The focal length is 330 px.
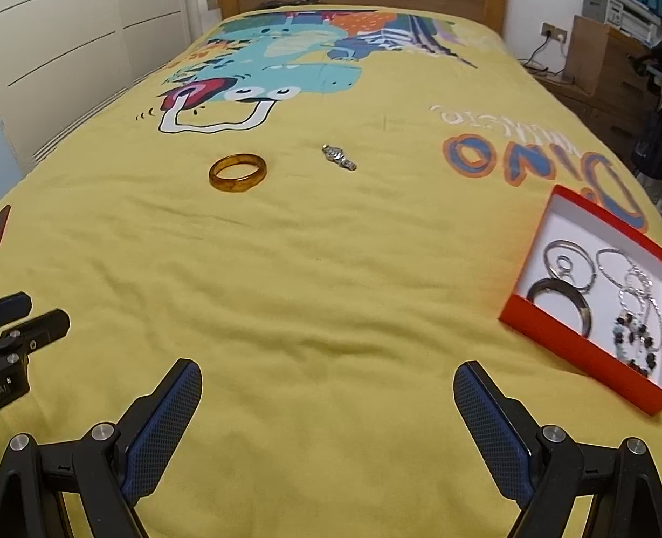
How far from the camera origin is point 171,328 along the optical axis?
26.4 cm

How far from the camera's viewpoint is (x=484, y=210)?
34.5 centimetres

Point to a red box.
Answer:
(595,334)

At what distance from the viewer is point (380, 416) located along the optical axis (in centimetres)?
20.9

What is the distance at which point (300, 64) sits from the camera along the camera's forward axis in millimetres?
762

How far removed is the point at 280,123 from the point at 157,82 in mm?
652

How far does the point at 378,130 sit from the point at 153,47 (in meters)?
1.628

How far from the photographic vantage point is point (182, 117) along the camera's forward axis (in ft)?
1.822

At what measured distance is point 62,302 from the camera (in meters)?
0.284

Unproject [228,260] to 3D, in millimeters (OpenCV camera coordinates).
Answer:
(-98, -8, 308)

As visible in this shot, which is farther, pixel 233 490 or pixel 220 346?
pixel 220 346

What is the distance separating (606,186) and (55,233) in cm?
84.9

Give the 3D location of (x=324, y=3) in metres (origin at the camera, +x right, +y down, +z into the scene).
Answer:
(-0.031, -1.402, 1.345)

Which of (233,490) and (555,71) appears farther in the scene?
(555,71)

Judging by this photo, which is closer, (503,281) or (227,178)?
(503,281)

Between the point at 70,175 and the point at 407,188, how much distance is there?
606 mm

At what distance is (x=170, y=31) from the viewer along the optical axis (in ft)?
4.519

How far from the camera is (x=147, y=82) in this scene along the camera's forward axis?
2.764 ft
